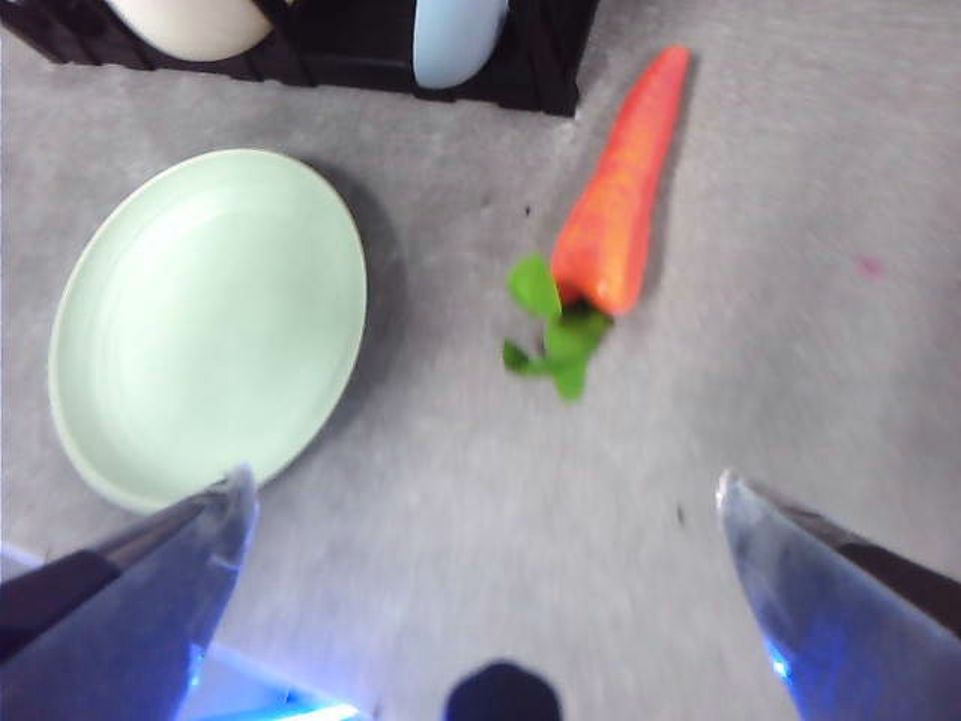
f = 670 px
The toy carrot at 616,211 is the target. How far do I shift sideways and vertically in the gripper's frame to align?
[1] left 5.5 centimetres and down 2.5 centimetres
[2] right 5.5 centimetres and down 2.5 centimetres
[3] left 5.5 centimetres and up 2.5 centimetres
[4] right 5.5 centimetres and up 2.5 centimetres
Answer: 4
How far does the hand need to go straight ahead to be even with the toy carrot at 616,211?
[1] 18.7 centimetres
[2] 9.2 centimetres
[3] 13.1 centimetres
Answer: 1
